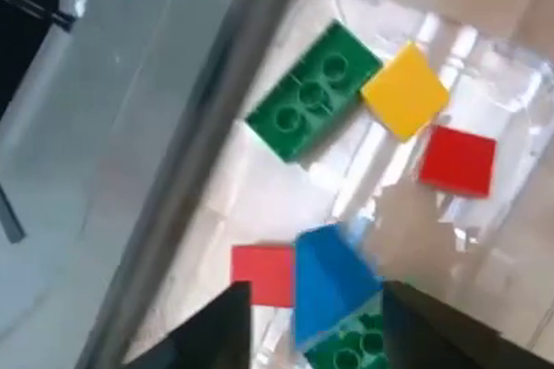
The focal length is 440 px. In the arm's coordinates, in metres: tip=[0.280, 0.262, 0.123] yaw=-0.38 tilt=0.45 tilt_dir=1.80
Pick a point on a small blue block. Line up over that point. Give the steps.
Small blue block: at (324, 284)
Spot straight below the gripper: (358, 275)
Offset right in the picture ~ -0.015 m
Offset up in the picture ~ -0.004 m
Picture right, in the arm's axes = (cos(yaw), sin(yaw)) = (cos(-0.38), sin(-0.38)) = (0.929, -0.371)
Picture up, in the arm's axes = (-sin(yaw), cos(yaw)) = (0.371, 0.929)
Move = offset right * picture right + offset up * picture up = -0.015 * (0.929, -0.371) + (-0.004) * (0.371, 0.929) = (-0.015, 0.002) m
Target = tip + move = (0.280, 0.262) + (-0.015, 0.002) = (0.265, 0.264) m
Distance to move = sqrt((-0.015)**2 + 0.002**2) = 0.015 m
Lined up before the move (within 0.02 m)? 0.015 < 0.02, so yes
